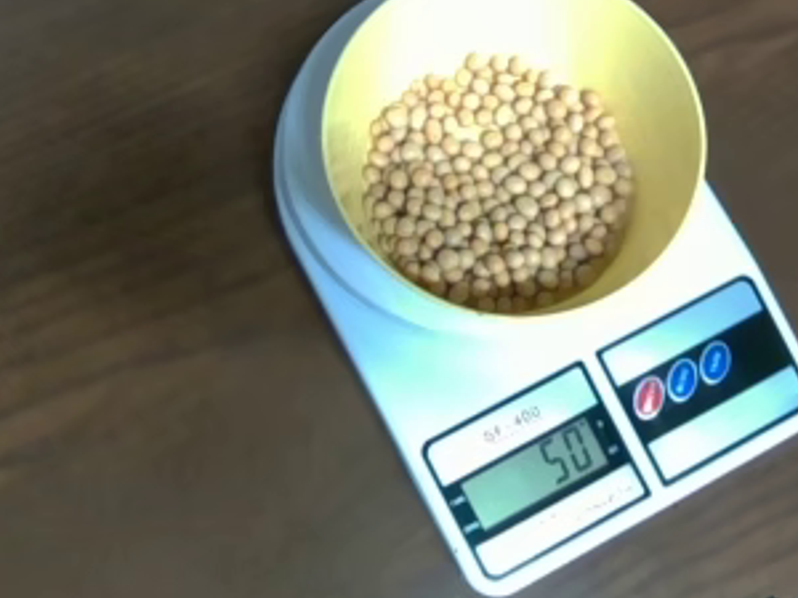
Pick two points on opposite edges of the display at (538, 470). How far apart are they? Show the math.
Actual size ≈ 5.0 cm
Endpoints: (473, 505), (595, 442)
Apparent size = √((595 - 473)² + (505 - 442)²) = 137 px
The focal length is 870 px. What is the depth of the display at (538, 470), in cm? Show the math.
Distance = focal length × actual size / apparent size = 870 × 5.0 / 137 = 31.8 cm
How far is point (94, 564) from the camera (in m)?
0.316
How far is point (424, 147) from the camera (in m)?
0.303
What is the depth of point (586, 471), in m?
0.312
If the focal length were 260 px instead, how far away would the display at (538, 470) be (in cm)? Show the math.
Distance = focal length × actual size / apparent size = 260 × 5.0 / 137 = 9.5 cm
